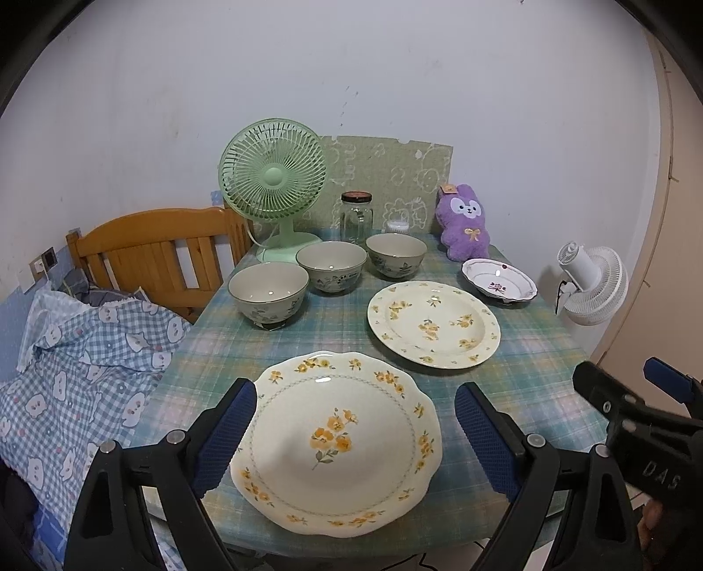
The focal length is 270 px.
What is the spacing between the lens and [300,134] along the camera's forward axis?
1.365 feet

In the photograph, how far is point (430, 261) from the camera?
62.9cm

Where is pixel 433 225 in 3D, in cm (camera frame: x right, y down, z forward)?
(23.2, -23.7, 74.5)

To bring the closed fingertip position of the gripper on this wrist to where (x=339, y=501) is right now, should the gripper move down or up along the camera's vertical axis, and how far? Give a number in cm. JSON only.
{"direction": "down", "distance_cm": 14.1}

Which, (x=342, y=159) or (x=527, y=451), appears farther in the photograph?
(x=342, y=159)

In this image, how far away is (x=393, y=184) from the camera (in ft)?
2.221

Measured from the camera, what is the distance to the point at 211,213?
26.53 inches

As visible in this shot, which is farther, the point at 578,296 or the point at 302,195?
the point at 578,296

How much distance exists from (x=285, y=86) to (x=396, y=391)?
28.93 inches

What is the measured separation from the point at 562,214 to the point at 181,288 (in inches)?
53.97

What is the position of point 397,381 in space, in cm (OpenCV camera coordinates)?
(4.9, 8.5, 29.6)

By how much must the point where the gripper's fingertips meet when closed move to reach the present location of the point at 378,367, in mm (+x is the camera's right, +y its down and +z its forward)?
(28, 37, 181)

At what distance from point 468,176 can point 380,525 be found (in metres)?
0.792

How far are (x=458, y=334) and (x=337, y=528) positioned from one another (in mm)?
325

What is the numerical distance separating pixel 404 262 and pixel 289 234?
29.6 centimetres

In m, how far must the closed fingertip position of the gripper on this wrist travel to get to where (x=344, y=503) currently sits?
0.156

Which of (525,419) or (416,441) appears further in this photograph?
(525,419)

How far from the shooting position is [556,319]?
0.445 metres

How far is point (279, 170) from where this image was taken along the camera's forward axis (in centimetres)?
43.1

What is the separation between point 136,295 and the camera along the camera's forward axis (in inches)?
30.43

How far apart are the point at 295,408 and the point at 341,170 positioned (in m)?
0.605

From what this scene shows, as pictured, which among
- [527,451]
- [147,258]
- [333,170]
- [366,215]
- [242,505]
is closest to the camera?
[527,451]

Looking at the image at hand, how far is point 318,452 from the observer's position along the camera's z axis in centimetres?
24.5

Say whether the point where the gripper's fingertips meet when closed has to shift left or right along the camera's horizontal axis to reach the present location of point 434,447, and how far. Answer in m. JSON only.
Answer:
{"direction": "right", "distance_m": 0.076}

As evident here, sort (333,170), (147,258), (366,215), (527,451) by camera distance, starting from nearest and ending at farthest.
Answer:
(527,451) < (366,215) < (333,170) < (147,258)

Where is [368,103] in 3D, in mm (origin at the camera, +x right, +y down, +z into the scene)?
(36, -518, 548)

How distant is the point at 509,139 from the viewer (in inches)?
22.58
